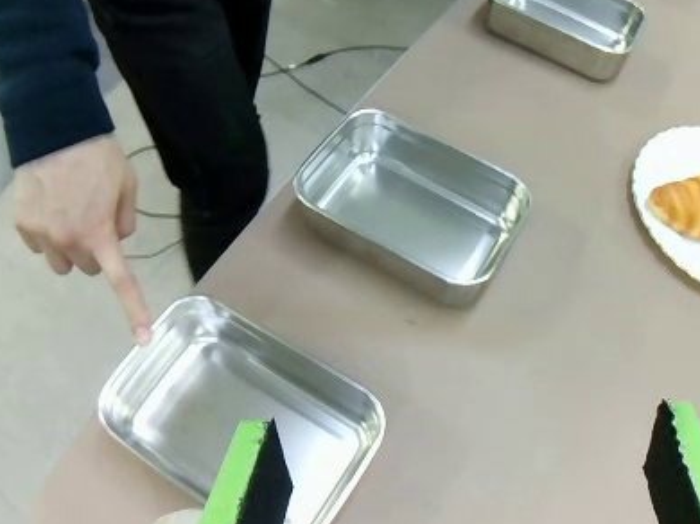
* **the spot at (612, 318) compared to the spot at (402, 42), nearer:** the spot at (612, 318)
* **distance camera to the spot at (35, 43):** 39 centimeters
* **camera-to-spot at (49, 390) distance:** 142 centimeters
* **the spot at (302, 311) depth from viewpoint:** 54 centimeters
